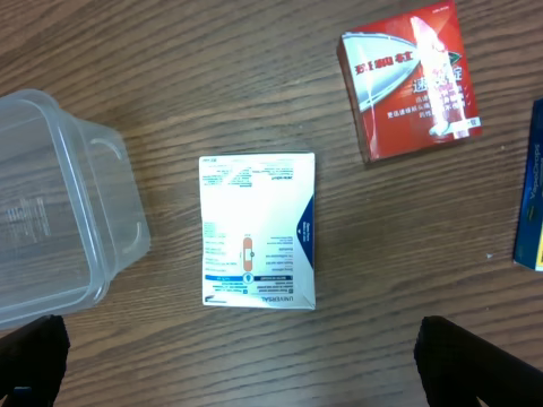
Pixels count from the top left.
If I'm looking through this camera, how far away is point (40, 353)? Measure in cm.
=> 7.9
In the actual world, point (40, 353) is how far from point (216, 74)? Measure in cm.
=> 24.7
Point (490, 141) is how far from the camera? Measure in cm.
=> 27.3
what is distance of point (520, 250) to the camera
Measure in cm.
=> 27.0
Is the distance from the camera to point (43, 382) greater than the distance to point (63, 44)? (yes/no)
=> no
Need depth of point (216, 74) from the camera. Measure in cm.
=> 28.6
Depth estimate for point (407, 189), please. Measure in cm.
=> 28.0
